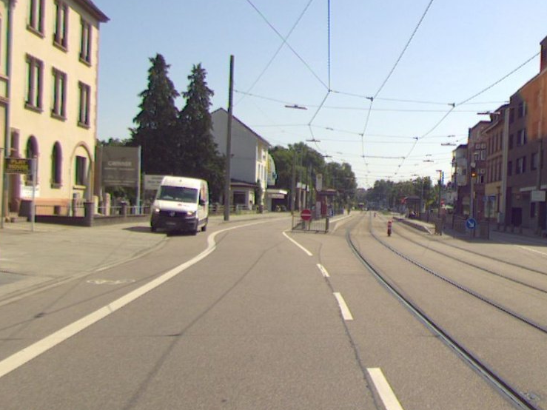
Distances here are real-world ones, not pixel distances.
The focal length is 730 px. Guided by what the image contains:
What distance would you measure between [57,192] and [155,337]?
31924 mm

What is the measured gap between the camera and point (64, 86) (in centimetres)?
3939

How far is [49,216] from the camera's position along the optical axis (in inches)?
1343

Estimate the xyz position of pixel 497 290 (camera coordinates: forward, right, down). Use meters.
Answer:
(13.02, 4.10, 1.51)

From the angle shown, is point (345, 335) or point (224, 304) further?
point (224, 304)

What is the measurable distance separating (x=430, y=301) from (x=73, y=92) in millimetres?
32919

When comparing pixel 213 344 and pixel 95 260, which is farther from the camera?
pixel 95 260

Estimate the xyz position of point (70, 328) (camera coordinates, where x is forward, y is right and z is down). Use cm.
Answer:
(907, -233, 140)

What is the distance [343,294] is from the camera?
39.2ft

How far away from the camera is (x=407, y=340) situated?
781 centimetres

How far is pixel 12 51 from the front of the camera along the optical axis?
3312 centimetres

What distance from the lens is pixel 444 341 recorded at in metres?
7.83

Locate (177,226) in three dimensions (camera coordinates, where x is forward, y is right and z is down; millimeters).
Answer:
(33188, -4069, 901)

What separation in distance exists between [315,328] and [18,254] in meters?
11.9

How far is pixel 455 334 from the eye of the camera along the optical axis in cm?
843

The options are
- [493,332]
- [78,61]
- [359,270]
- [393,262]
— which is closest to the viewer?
[493,332]

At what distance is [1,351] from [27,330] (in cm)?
126

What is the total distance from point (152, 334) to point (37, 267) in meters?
8.37

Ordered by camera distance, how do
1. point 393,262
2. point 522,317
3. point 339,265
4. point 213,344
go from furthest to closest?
1. point 393,262
2. point 339,265
3. point 522,317
4. point 213,344

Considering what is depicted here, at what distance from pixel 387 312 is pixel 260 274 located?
233 inches

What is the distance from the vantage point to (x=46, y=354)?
7.48 metres

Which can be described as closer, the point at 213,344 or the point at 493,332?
the point at 213,344

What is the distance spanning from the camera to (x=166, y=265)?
17.8 m
